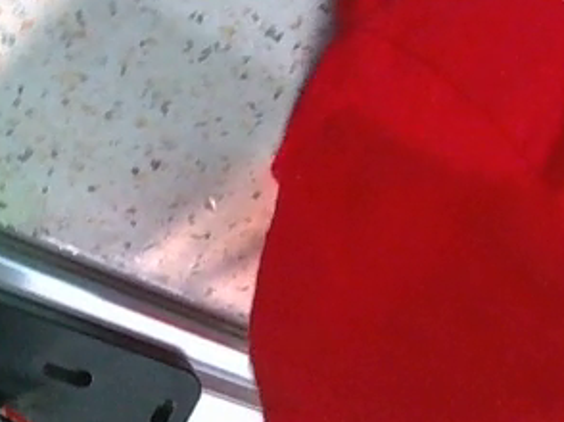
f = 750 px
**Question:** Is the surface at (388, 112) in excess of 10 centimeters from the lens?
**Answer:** Yes

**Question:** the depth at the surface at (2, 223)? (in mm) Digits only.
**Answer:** 219

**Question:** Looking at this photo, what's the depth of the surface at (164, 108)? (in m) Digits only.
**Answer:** 0.225

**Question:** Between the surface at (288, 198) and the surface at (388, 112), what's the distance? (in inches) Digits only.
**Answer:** 1.6

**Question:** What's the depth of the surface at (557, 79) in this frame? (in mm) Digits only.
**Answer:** 252

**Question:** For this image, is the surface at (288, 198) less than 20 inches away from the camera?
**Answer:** Yes

